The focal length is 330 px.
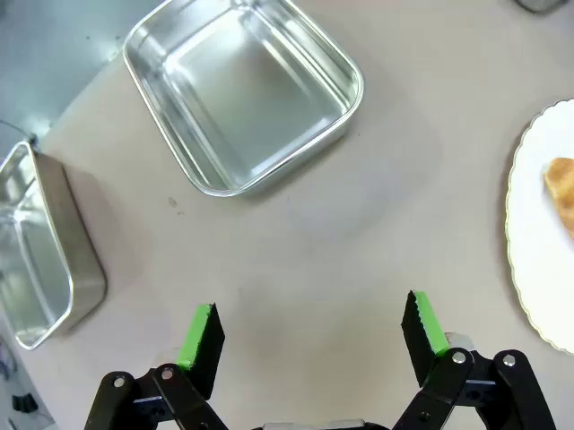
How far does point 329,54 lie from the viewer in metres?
0.198

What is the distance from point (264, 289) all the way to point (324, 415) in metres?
0.113

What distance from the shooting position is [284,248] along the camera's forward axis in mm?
240

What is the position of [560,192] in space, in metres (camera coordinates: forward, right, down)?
(0.180, 0.204, -0.021)

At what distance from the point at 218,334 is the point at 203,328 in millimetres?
16

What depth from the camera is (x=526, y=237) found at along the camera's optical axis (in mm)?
196

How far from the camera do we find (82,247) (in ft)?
0.821

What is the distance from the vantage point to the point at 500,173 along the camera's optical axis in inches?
8.40

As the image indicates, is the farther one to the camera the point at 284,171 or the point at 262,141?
the point at 262,141

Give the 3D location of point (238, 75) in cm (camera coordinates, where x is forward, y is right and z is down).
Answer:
(25.6, -4.1, -12.2)

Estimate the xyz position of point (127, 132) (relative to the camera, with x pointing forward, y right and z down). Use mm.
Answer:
(273, -149, -83)

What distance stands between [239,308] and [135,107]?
208mm

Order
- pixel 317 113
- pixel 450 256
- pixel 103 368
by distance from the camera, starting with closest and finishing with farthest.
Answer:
pixel 450 256, pixel 317 113, pixel 103 368

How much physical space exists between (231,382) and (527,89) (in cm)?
35.5

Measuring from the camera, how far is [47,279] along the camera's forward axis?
0.916ft

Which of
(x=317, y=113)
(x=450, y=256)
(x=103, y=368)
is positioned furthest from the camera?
(x=103, y=368)

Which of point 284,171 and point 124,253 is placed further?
point 124,253

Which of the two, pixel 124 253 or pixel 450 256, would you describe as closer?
pixel 450 256

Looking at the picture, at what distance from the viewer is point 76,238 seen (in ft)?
0.816

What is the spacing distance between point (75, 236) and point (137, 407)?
221 millimetres

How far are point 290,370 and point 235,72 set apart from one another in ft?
0.812

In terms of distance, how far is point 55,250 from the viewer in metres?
0.278

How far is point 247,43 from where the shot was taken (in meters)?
0.256
